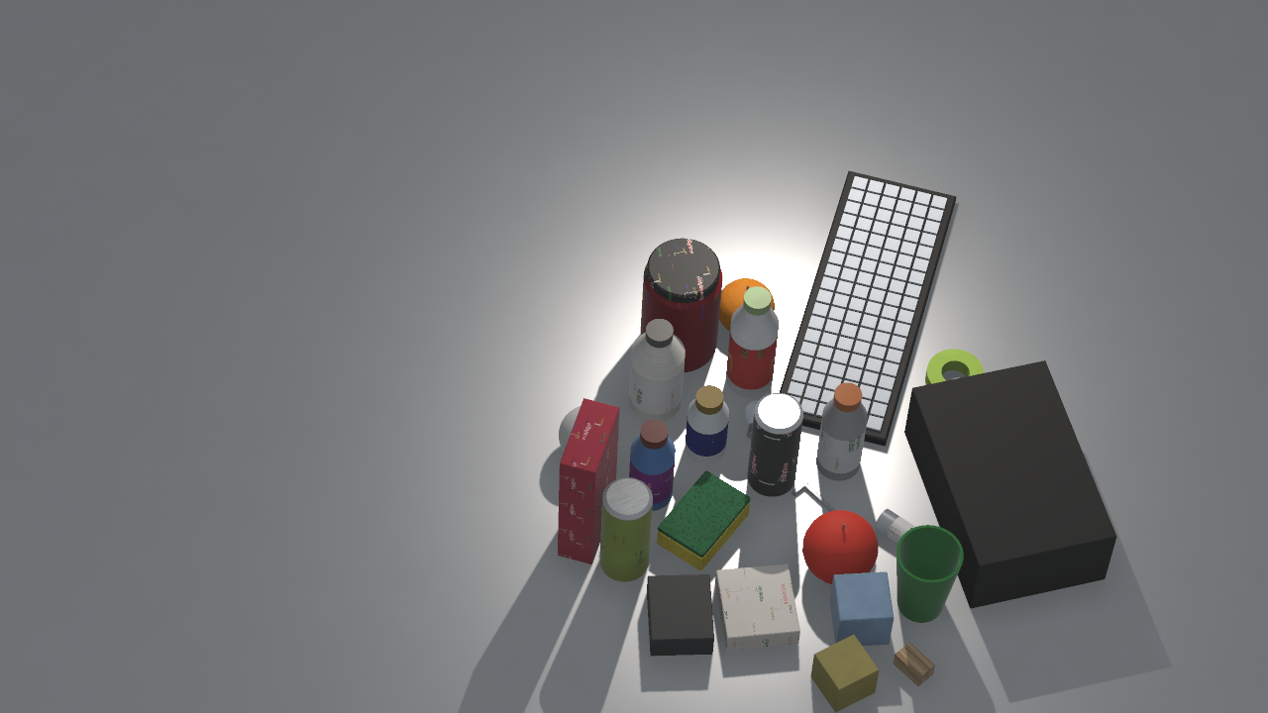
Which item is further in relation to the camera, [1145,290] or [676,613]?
[1145,290]

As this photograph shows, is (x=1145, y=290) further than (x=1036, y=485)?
Yes

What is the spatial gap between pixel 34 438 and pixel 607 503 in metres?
0.664

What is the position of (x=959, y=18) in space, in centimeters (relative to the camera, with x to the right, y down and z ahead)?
(39.7, -41.2, 409.5)

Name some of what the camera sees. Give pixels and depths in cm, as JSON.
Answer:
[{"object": "box", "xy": [680, 615], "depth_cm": 356.2}, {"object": "keyboard", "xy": [868, 298], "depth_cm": 383.2}]

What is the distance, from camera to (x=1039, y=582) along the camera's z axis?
361.0 centimetres

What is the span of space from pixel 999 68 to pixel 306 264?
0.874 metres

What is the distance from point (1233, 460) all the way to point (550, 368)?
0.770m

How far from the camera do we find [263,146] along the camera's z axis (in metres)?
3.949

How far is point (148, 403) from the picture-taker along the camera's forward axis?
373.7 cm

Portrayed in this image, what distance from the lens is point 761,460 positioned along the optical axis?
143.15 inches

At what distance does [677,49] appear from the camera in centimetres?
405.3

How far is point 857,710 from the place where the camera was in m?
3.543

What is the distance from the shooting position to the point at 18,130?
3.952 m

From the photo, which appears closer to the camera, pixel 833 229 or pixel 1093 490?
pixel 1093 490

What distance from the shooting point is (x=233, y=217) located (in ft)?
12.756

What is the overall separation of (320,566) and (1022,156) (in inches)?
38.90

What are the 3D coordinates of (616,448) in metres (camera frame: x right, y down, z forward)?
(-0.019, 0.098, 3.589)
